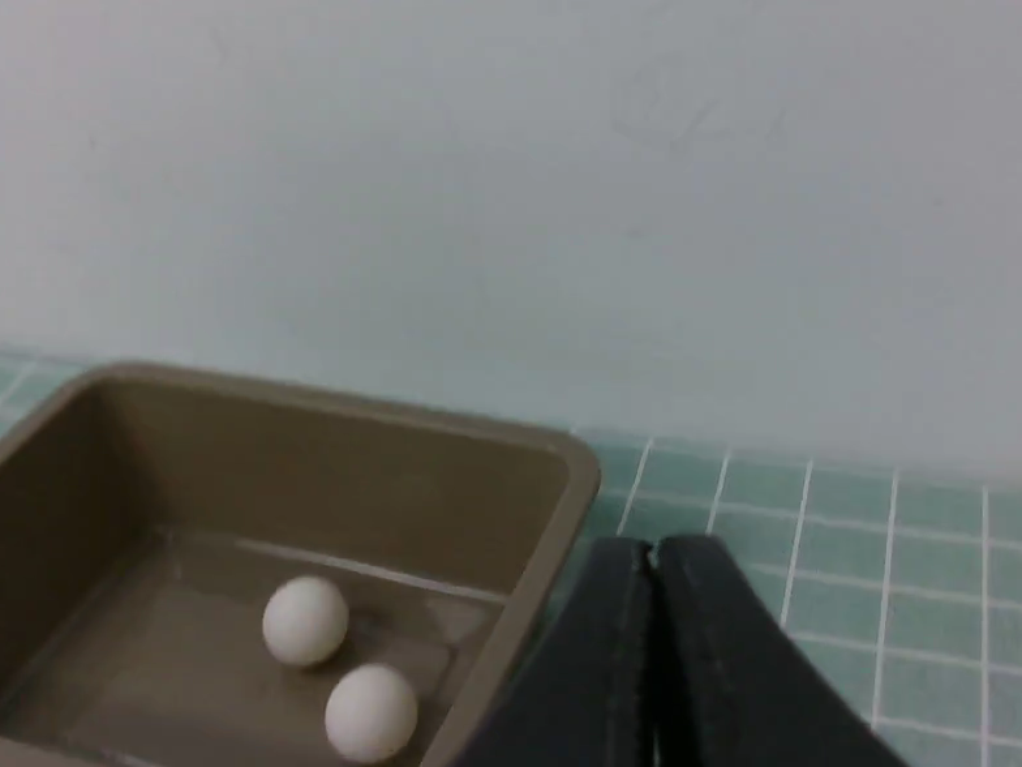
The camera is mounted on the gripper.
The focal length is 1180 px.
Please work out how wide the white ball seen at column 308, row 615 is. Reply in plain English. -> For the white ball seen at column 308, row 615, the width is 41 millimetres.
